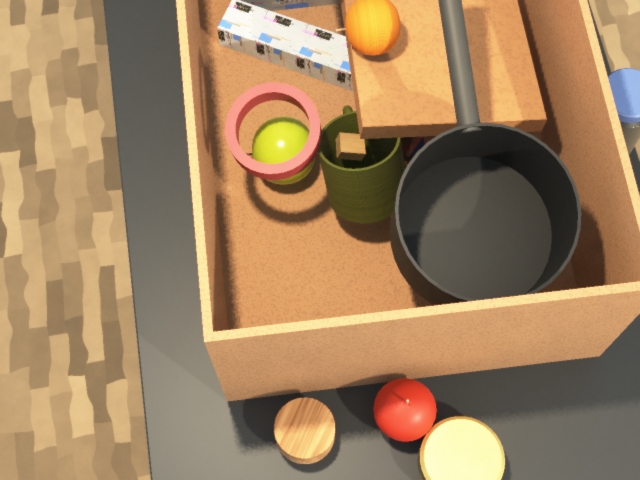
> How far is the pot @ <481, 201> located from the mug @ <361, 185> in centimetres? Round it. Format: JSON
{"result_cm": 12}
> What is the direct line distance between the cylinder @ <304, 430> and the spot at pixel <317, 162> in centimetres? Round it. Format: JSON
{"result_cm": 32}
> Depth of the spot at pixel <609, 16> from the viewer in centimetres? Round it. Format: JSON
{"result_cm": 206}
> The mug @ <361, 185> is how far from the camera in centimetres? Round it. Format: JSON
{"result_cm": 103}
